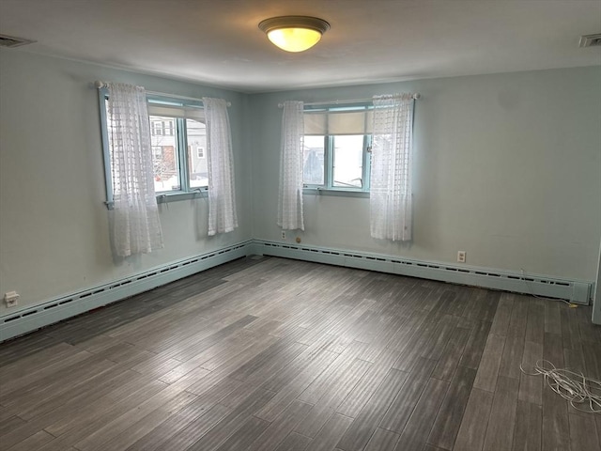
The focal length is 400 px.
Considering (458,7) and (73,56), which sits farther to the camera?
(73,56)

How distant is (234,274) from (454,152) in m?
2.93

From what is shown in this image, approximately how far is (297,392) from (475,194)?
9.77 feet

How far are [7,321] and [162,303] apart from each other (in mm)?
1272

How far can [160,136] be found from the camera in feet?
14.5

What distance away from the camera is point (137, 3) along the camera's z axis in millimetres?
2084

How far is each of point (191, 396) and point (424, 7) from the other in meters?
2.62

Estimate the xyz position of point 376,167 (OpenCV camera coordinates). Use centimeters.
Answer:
(89, -68, 470)

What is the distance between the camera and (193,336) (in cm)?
328

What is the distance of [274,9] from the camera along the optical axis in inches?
85.8

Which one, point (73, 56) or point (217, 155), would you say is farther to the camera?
point (217, 155)

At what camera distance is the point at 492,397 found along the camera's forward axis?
2469 mm

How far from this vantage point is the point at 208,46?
297 cm

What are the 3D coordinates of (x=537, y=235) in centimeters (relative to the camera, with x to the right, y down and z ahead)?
(243, 10, 409)

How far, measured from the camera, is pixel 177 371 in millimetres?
2760

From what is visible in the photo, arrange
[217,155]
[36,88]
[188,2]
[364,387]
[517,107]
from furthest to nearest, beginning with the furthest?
1. [217,155]
2. [517,107]
3. [36,88]
4. [364,387]
5. [188,2]

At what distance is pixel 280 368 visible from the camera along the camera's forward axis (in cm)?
280

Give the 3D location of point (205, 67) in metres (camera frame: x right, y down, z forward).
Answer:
(-0.89, -1.48, 3.73)

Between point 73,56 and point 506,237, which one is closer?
point 73,56

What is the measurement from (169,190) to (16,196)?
5.45 feet

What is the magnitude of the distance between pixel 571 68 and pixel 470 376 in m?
3.04

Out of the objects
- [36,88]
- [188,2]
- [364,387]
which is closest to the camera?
[188,2]

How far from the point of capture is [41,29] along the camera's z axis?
2.55 meters
